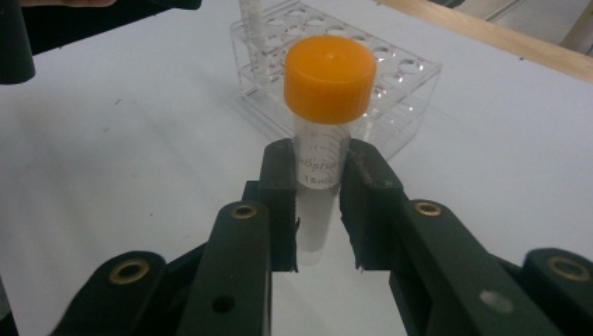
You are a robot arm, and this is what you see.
**Question:** Has pixel x=181, y=144 got more than 0.4m of space between it and the camera? Reply YES or NO.
**Answer:** NO

**Question:** Measured from the camera, is the orange-capped tube at x=322, y=140 farther than pixel x=494, y=108? Reply YES or NO.
**Answer:** NO

**Question:** What's the z-distance of pixel x=448, y=255 from the camera in metres?
**Answer:** It's about 0.058m away.

**Question:** Is the separation between pixel x=526, y=31 and the camera under 0.7m? Reply YES or NO.
**Answer:** NO

**Question:** Let me know the depth of pixel x=101, y=294. Report lengths in metres.
**Answer:** Pixel x=101, y=294 sits about 0.052m away.

**Question:** what depth is pixel x=192, y=230 at
Report lengths in metres.
**Answer:** About 0.219m from the camera.

